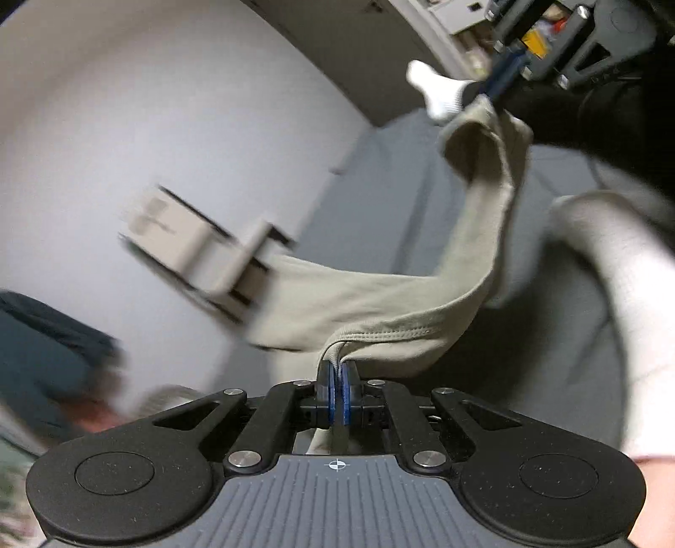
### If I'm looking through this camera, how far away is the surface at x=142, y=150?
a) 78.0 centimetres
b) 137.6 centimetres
b

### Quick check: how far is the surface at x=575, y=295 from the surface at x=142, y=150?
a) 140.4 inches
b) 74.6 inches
b

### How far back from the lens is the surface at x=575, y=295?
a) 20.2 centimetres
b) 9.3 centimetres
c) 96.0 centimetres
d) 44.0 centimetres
a

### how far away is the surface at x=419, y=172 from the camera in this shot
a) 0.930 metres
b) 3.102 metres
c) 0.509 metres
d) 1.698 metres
c

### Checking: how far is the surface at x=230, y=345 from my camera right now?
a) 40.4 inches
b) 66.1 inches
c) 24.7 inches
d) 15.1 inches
b

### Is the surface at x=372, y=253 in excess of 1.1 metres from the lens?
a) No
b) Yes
a

